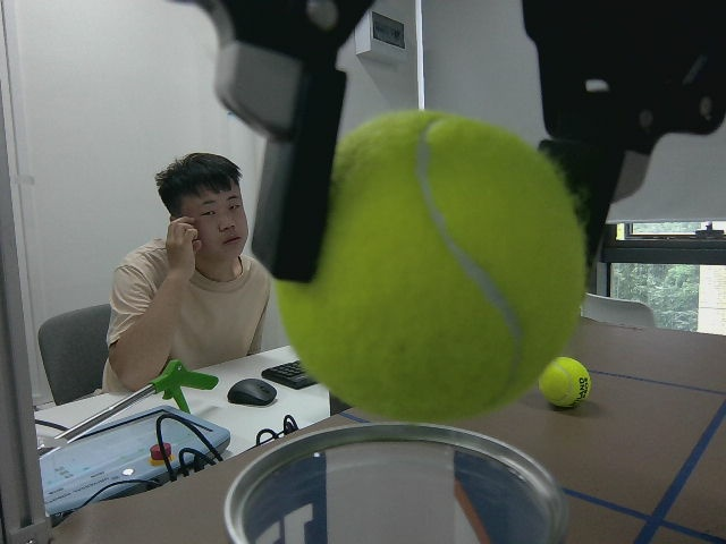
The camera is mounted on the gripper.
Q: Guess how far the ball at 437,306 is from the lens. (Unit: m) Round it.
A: The ball at 437,306 appears at a camera distance of 0.12 m.
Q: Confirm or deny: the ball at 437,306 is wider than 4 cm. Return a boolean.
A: True
